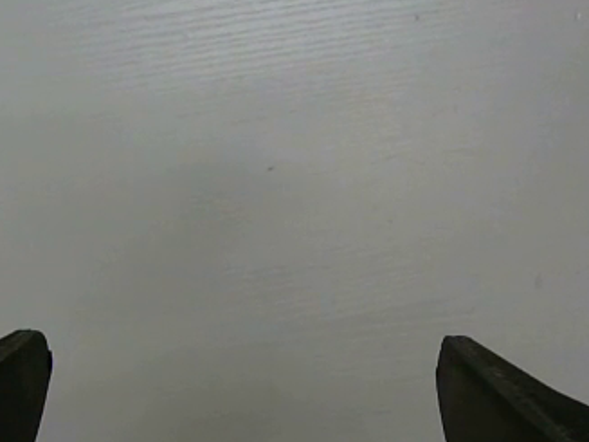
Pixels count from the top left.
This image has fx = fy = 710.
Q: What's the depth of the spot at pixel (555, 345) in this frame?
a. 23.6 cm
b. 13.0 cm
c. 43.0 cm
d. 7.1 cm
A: c. 43.0 cm
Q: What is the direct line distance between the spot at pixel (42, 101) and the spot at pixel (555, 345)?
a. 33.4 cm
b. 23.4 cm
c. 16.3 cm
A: a. 33.4 cm
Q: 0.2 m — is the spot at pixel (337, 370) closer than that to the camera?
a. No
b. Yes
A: a. No
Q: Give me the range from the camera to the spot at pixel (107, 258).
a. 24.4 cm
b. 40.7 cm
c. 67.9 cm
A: b. 40.7 cm
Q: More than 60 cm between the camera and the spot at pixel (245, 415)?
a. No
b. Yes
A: a. No
